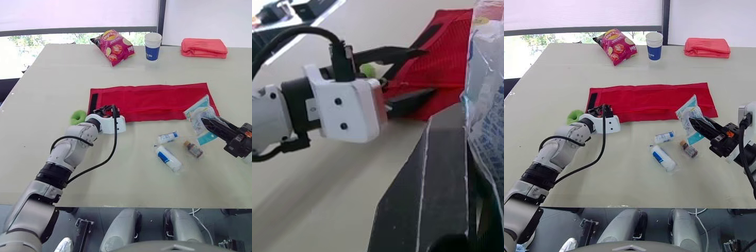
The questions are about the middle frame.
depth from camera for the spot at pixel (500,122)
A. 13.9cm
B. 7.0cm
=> B
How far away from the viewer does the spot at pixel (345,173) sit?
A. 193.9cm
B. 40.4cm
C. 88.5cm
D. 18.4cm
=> B
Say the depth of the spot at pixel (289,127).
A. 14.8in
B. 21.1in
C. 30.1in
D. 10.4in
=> A
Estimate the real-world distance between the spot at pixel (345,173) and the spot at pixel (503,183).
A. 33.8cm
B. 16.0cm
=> A
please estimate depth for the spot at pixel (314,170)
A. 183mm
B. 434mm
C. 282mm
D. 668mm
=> B
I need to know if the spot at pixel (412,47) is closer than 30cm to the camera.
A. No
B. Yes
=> A
